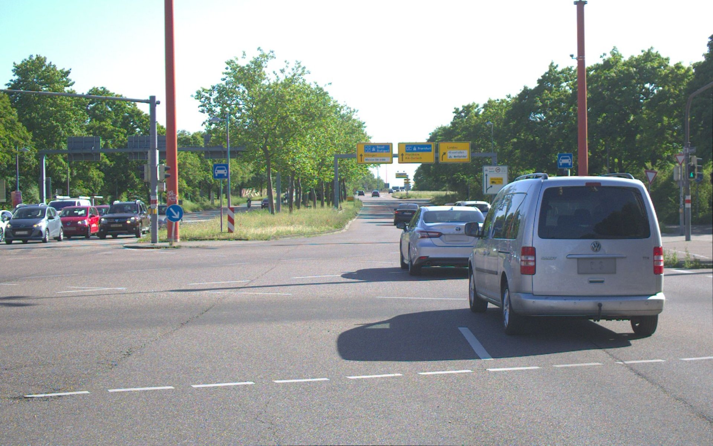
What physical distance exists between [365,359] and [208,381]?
1977 millimetres

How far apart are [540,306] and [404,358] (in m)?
1.72

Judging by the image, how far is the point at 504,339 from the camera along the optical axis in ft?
47.2

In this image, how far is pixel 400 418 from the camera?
926cm

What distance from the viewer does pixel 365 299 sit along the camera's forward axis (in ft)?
65.2

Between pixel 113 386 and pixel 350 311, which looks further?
pixel 350 311

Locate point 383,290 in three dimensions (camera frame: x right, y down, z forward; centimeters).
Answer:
(51, 123, 2200)

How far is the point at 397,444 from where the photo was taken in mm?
8340

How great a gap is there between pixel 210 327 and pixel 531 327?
158 inches

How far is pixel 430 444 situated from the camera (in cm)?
826

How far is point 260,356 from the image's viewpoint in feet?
41.7

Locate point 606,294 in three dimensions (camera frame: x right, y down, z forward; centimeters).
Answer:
(266, 80, 1346)

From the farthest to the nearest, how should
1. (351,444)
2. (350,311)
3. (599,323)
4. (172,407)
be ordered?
(350,311)
(599,323)
(172,407)
(351,444)

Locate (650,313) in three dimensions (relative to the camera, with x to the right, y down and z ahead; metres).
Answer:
(3.12, 0.99, 13.41)

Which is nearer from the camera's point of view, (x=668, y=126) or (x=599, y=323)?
(x=599, y=323)

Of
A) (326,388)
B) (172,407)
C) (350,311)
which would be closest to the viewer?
(172,407)

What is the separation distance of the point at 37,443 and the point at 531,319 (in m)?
6.97

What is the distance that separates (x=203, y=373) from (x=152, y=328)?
4.00m

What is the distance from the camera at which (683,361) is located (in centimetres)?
1241

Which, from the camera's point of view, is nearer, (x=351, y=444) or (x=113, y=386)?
(x=351, y=444)

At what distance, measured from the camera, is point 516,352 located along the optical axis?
1334 cm

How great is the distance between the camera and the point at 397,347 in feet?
44.7

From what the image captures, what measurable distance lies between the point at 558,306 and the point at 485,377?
7.07ft
